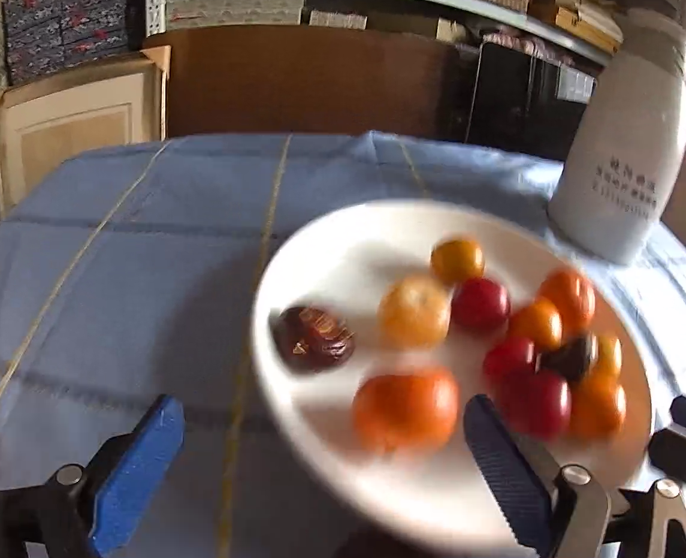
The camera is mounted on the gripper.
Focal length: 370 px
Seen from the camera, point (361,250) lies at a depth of 26.3cm.
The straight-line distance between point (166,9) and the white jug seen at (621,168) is 112.0cm.
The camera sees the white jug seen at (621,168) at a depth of 29.0cm.
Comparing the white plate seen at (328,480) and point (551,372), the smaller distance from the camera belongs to the white plate seen at (328,480).
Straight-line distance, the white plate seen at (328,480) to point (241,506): 5.1cm.
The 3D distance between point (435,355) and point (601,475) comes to 12.3cm.
